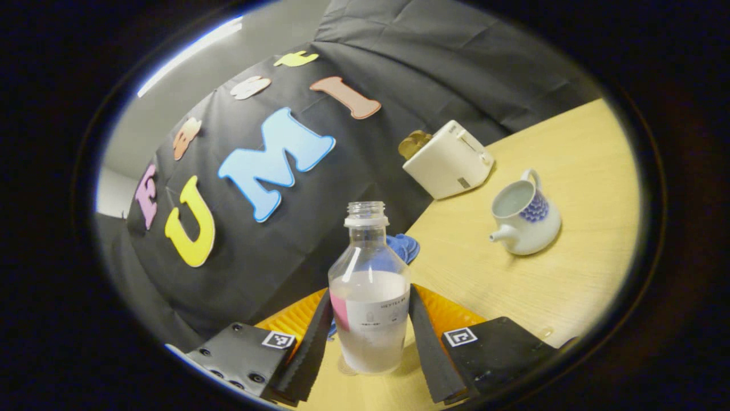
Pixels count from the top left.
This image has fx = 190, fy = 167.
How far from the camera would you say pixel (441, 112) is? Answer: 60.0 cm
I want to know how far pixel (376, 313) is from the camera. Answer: 9.6 cm
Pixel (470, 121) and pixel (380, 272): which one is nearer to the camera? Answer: Pixel (380, 272)
